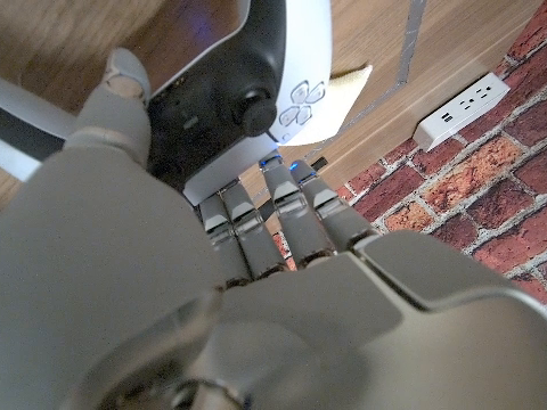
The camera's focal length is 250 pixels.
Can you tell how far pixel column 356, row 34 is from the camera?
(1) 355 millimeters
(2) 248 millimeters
(2)
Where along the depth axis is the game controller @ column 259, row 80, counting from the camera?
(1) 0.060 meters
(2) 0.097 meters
(2)
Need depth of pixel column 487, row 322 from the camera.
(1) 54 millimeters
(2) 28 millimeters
(1)
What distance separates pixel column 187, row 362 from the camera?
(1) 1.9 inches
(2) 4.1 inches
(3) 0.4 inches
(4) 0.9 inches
(1)
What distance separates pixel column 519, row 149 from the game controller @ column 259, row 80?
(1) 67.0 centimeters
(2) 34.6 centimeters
(1)
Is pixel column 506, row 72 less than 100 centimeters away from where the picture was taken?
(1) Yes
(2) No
(1)
